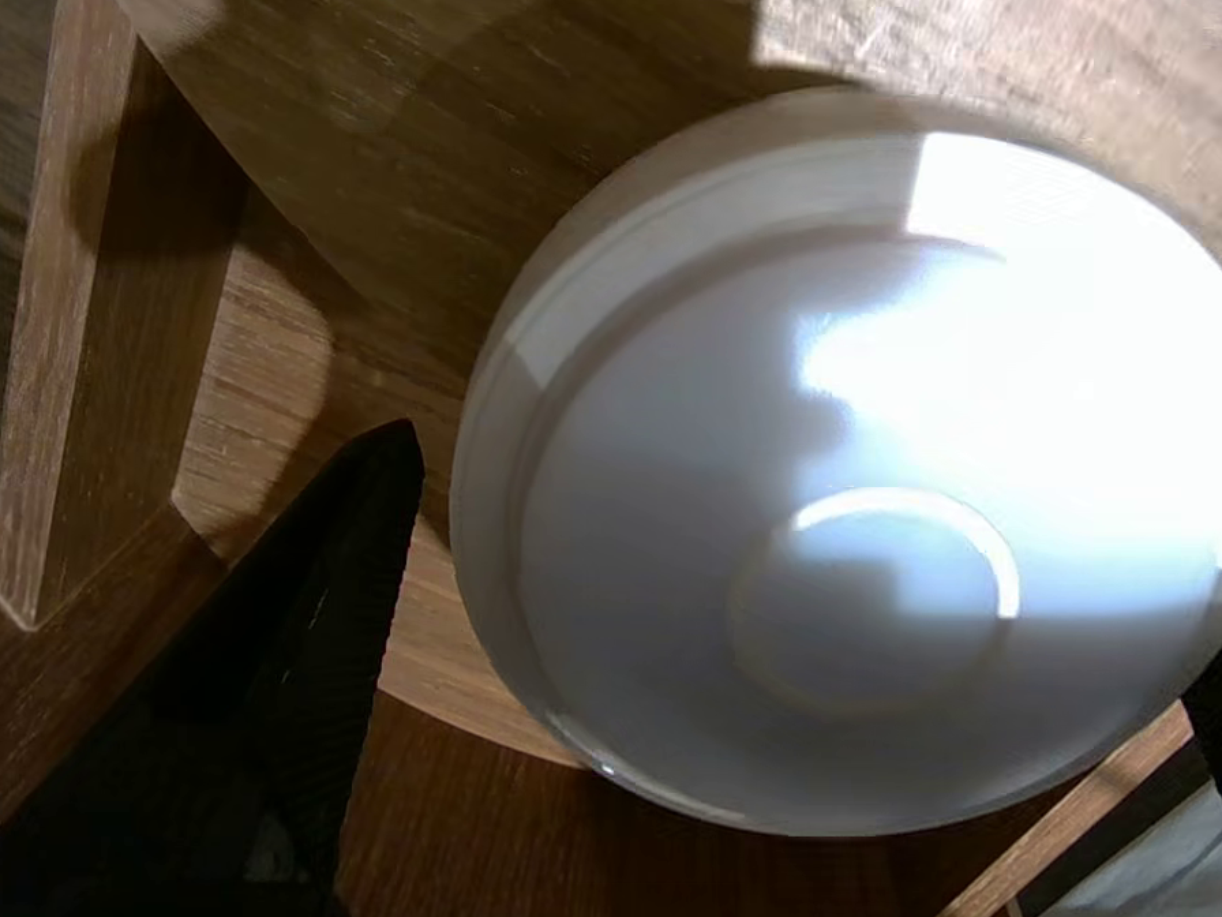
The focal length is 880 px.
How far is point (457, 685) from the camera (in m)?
0.301
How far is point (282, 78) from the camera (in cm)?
11.6
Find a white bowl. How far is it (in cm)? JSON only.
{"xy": [872, 470], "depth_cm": 6.7}
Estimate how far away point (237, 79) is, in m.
0.116
